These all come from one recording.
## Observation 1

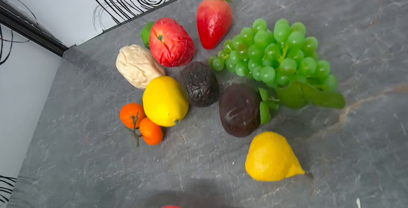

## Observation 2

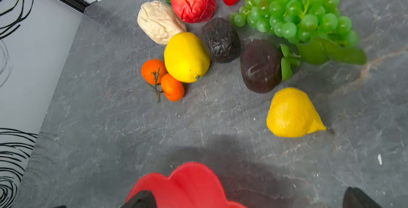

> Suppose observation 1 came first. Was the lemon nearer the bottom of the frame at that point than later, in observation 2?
Yes
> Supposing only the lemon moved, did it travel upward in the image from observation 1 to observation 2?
Yes
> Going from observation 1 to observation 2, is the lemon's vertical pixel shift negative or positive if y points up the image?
Positive
